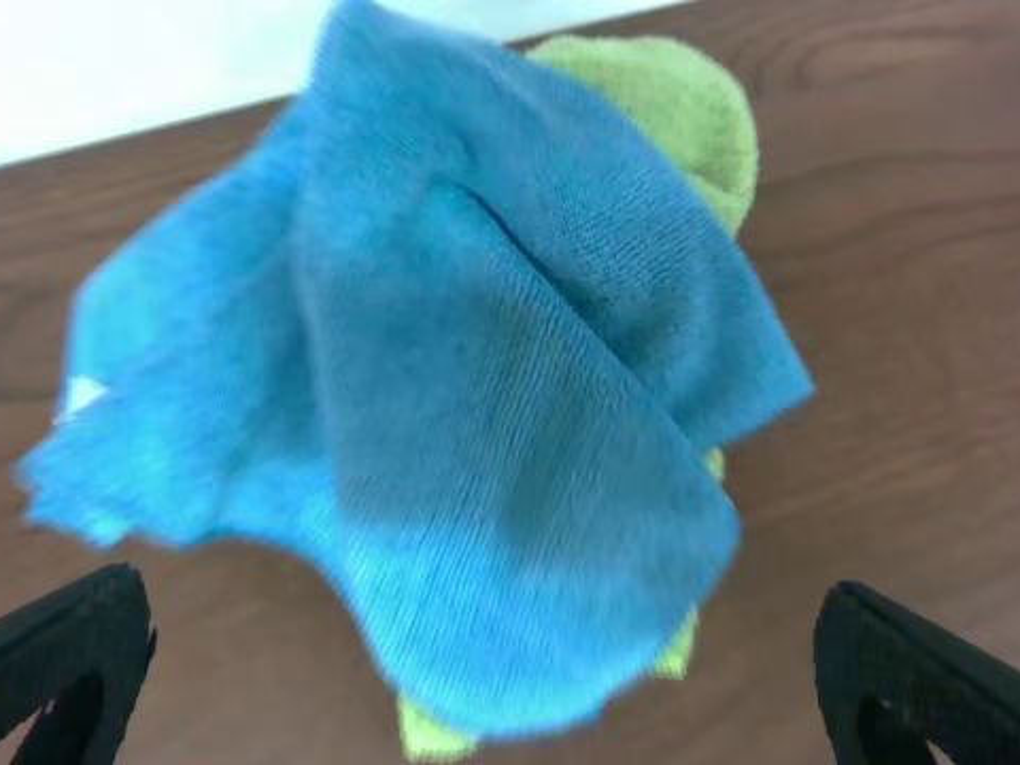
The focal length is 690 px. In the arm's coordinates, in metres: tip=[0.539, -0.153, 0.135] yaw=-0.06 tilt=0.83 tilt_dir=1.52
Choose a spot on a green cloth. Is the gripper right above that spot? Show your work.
Green cloth: pixel (670, 88)
Spot straight below the gripper: (479, 645)
Error right in the picture ≈ 0.063 m
Error up in the picture ≈ 0.179 m
Picture right, in the arm's axes = (cos(yaw), sin(yaw)) = (cos(-0.06), sin(-0.06)) = (0.998, -0.060)
Picture up, in the arm's axes = (-sin(yaw), cos(yaw)) = (0.060, 0.998)
Move = error right × picture right + error up × picture up = 0.063 × (0.998, -0.060) + 0.179 × (0.060, 0.998) = (0.074, 0.175) m
Target = tip + move = (0.539, -0.153) + (0.074, 0.175) = (0.613, 0.022) m
Length of the move = √(0.074² + 0.175²) = 0.190 m
Lined up (within 0.02 m)? 0.190 ≥ 0.02, so no
